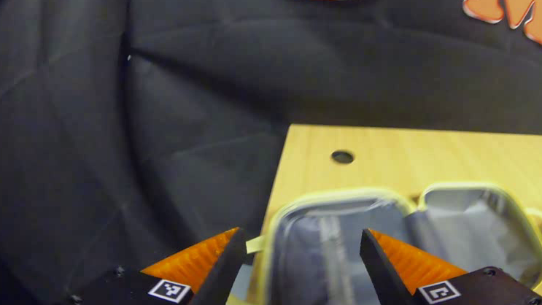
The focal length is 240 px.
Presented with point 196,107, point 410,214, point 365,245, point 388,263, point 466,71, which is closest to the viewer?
point 388,263

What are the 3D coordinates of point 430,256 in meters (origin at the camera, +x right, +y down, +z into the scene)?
(0.083, 0.067, 0.093)

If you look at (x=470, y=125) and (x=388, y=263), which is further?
(x=470, y=125)

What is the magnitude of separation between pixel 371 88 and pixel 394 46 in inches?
5.31

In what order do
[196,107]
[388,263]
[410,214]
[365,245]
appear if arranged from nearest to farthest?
[388,263], [365,245], [410,214], [196,107]

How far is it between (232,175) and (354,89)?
0.447m

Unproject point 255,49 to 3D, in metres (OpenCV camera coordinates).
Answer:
(-0.042, -0.269, 0.493)

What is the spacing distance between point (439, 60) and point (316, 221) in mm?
474

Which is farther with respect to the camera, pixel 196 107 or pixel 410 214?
pixel 196 107

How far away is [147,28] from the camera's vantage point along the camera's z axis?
1.553ft

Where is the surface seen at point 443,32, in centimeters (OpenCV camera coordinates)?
(36.4, -29.1, 33.4)

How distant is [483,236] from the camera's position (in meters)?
0.235

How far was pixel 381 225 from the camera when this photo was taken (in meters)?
0.284

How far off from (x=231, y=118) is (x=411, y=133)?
48.1 centimetres

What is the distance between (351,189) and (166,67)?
1.831ft

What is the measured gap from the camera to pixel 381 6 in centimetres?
35.7

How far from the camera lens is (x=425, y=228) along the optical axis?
24.8 centimetres

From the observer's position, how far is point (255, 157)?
0.680 m

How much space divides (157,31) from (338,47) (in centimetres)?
46.5

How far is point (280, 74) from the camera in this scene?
531 millimetres

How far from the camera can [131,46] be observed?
0.514 m

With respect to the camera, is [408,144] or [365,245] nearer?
[365,245]

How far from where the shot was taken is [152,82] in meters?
0.564
